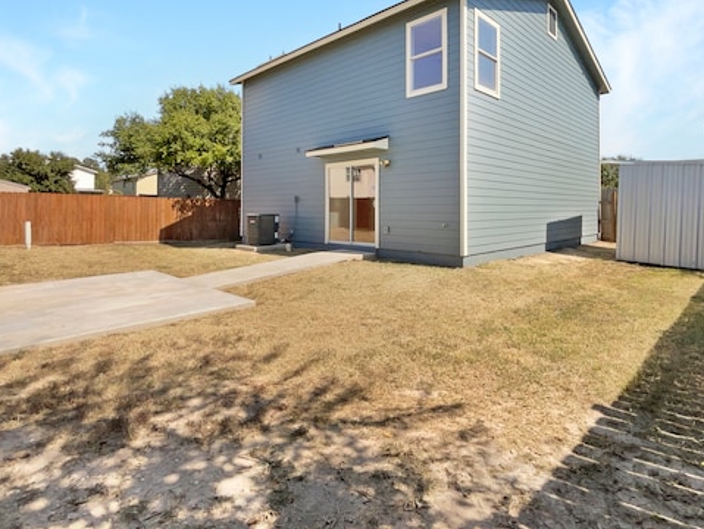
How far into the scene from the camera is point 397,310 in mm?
5467

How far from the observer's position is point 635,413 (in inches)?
107

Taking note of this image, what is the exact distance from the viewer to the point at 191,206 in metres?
16.9

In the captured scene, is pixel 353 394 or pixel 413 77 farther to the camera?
pixel 413 77

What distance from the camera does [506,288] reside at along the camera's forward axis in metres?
6.62

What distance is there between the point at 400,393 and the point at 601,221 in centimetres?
1446

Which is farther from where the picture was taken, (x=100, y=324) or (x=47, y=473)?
(x=100, y=324)

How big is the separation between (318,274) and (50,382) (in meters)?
5.01

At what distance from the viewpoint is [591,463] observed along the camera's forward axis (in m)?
2.20

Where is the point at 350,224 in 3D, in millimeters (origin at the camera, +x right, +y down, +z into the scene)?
(9, -1113, 10935)

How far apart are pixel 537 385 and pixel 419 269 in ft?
17.3

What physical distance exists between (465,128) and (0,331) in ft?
25.1

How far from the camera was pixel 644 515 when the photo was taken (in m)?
1.81

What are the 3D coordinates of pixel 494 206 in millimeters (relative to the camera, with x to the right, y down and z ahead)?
(3279, -1343, 9022)

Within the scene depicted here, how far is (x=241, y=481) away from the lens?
2.22 metres

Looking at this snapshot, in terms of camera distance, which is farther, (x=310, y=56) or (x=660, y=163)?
(x=310, y=56)

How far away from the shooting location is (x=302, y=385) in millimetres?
3347

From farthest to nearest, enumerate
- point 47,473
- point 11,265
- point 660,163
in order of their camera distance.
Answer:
point 11,265
point 660,163
point 47,473

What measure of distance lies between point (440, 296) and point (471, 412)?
3.49m

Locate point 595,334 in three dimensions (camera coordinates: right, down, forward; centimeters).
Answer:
(266, 75, 430)

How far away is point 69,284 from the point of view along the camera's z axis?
24.8 feet

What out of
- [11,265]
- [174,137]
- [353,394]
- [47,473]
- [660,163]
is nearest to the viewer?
[47,473]

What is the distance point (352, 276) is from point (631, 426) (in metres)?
5.59
